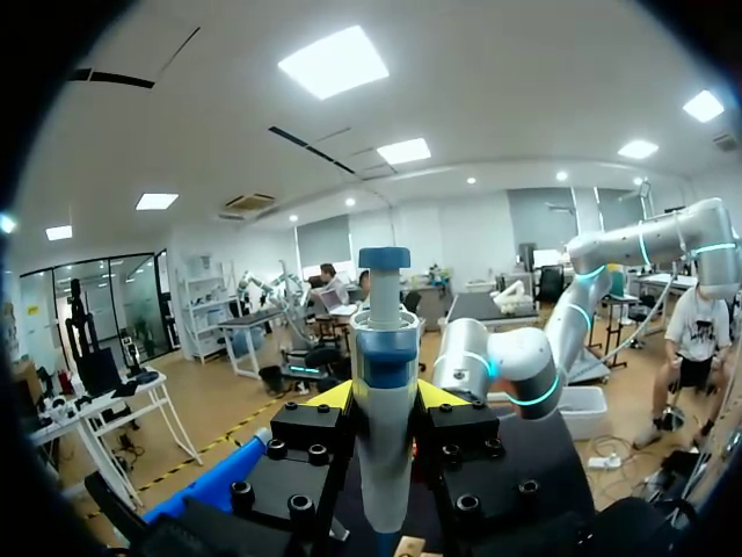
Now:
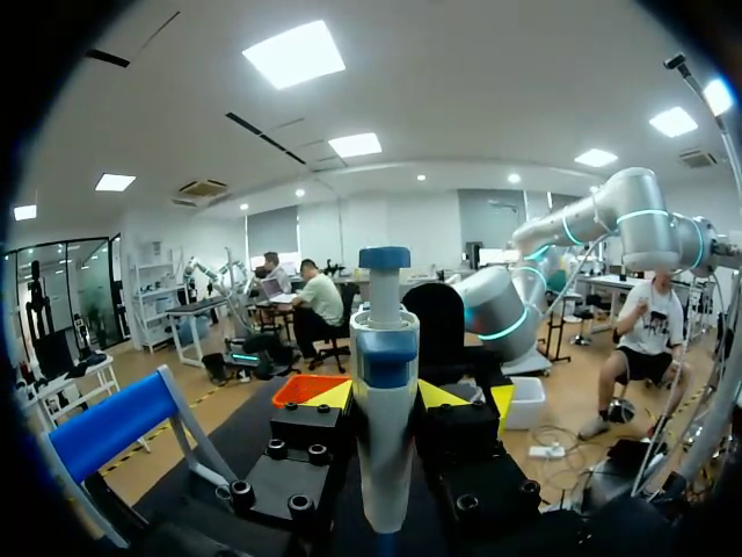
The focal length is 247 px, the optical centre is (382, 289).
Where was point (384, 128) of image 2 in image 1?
[430, 132]
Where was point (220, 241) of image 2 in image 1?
[271, 253]
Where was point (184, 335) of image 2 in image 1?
[238, 347]
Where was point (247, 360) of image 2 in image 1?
[306, 372]
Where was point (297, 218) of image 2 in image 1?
[348, 227]
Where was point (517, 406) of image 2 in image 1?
[580, 417]
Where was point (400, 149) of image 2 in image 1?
[448, 152]
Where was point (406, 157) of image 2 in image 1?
[455, 160]
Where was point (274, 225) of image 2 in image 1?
[325, 235]
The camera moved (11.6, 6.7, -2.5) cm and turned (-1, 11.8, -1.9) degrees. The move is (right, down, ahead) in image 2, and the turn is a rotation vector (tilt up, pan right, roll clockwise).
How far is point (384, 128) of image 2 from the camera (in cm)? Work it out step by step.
Same point in image 1: (430, 132)
Lens distortion: too large to triangulate
Depth ~ 242.9 cm
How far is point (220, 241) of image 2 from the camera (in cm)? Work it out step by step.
Same point in image 1: (271, 253)
Lens distortion: too large to triangulate
Depth ~ 502.6 cm
